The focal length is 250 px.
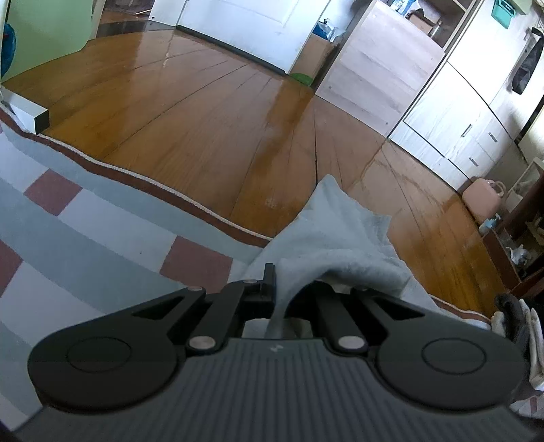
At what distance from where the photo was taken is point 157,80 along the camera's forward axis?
0.502m

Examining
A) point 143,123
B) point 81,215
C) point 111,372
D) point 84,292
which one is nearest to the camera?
point 111,372

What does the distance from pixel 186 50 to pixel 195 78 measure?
0.346 m

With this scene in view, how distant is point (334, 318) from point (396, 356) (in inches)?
0.96

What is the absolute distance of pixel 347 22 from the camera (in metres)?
1.031

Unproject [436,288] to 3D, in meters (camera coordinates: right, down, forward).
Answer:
(0.341, 0.166, 0.439)

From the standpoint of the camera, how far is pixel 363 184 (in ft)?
1.974

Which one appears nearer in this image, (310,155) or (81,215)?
(81,215)

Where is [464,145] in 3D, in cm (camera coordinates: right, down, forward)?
(110.1, -38.5, 112.6)

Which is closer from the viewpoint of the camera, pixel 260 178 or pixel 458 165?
pixel 260 178

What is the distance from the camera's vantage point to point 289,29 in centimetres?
99.3

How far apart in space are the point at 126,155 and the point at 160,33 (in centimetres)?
101.7

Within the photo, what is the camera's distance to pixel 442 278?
1.572 ft

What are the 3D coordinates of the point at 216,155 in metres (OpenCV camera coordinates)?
(-0.098, -0.090, 0.397)

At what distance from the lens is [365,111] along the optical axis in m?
1.141

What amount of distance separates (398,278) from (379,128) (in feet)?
4.210

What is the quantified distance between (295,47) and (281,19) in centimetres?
17.0

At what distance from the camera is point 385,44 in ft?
2.963

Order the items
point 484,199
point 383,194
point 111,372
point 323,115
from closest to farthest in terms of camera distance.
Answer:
point 111,372
point 383,194
point 323,115
point 484,199

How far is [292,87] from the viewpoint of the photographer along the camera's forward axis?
39.83 inches

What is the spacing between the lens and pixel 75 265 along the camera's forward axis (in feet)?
0.556

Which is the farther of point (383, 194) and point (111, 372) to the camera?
point (383, 194)

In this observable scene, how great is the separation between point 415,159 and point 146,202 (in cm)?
138.8
